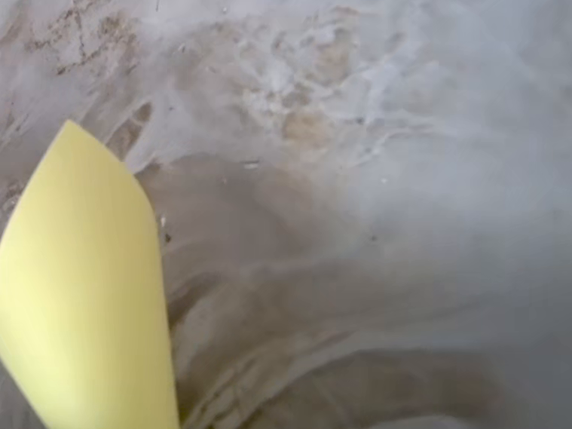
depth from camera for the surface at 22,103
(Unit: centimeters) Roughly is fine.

~16cm.

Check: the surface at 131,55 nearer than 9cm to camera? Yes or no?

No.

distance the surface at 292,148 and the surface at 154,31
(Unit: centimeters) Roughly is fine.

~6cm.

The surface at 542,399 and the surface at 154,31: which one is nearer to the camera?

The surface at 542,399.

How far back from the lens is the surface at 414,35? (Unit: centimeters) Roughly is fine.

~11cm.

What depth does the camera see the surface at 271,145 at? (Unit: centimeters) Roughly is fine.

~12cm.

